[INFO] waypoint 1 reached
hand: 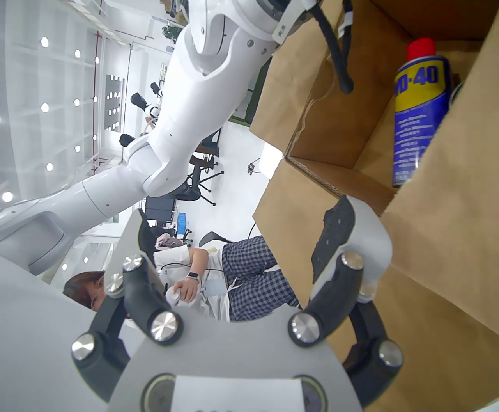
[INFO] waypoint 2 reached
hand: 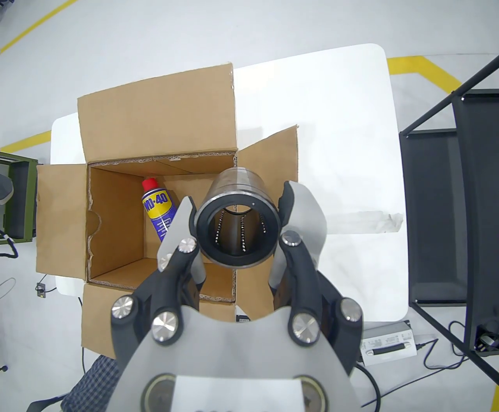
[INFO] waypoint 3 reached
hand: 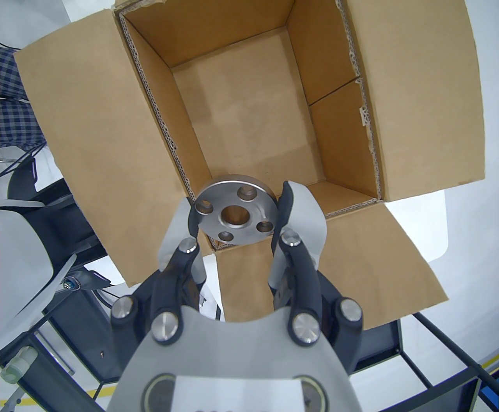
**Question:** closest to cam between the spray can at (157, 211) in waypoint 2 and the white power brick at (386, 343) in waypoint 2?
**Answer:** The spray can.

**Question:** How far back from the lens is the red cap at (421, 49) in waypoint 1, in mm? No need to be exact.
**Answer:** 199 mm.

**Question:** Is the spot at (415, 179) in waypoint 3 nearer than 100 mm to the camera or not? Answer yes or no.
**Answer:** No.

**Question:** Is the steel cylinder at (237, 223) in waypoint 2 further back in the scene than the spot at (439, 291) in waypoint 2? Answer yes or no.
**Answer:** No.

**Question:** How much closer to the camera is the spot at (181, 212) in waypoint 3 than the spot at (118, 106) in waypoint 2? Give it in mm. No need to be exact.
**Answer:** 193 mm.

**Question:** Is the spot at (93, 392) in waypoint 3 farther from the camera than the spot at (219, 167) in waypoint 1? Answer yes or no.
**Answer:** No.

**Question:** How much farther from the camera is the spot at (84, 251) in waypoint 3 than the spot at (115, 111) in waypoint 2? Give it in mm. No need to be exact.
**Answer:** 347 mm.

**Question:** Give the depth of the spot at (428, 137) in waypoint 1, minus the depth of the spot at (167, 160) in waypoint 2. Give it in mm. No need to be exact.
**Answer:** -133 mm.

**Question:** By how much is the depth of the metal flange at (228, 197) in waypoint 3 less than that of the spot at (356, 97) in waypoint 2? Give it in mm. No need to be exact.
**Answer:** 271 mm.

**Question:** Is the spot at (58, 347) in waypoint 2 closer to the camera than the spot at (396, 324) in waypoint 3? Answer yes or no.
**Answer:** No.

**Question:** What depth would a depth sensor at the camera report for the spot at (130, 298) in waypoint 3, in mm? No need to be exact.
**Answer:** 73 mm.

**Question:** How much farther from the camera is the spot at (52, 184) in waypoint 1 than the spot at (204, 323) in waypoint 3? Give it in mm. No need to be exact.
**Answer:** 4154 mm.

